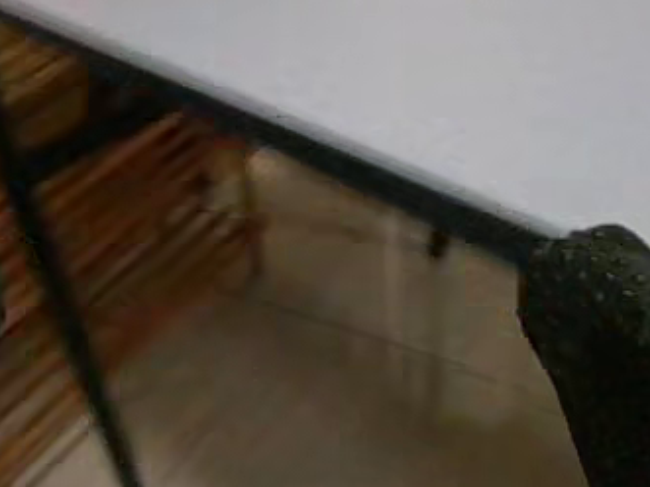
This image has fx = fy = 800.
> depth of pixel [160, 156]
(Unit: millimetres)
In camera coordinates, pixel [160, 156] has a depth of 1039 millimetres.
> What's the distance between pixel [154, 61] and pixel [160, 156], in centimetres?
Straight-line distance, pixel [154, 61] to pixel [160, 156]: 75.8 centimetres.
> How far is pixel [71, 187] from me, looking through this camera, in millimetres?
The distance between the lens and pixel [71, 187] is 947 millimetres.
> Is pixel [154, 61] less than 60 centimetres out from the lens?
Yep.
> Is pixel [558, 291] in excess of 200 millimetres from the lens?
Nope.
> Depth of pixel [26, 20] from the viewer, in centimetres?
Relative to the camera, pixel [26, 20] sits at a depth of 36.0 centimetres.
